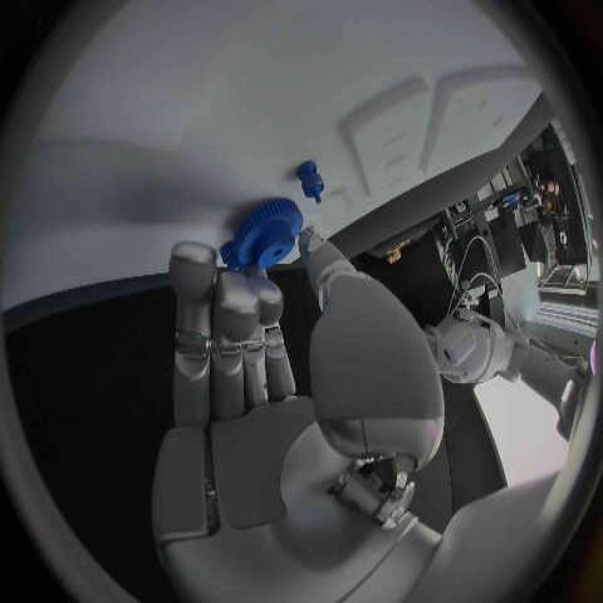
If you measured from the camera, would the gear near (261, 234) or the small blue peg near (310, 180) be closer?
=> The small blue peg.
